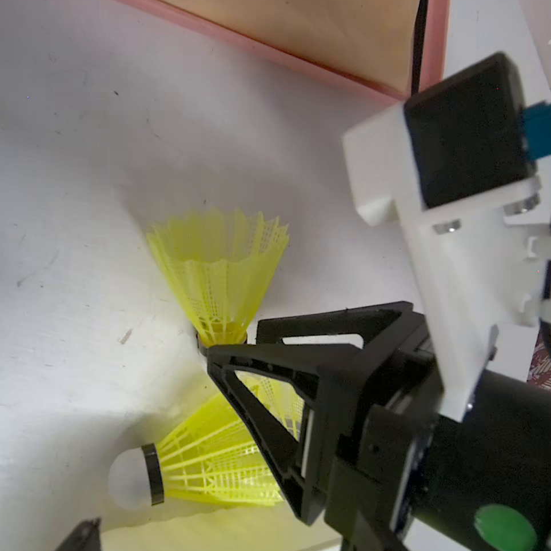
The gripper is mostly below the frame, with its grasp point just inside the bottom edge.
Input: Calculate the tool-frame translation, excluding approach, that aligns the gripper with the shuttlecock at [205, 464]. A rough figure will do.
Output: left: 0.01 m; down: 0.05 m
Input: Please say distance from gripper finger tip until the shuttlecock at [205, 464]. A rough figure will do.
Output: 0.09 m
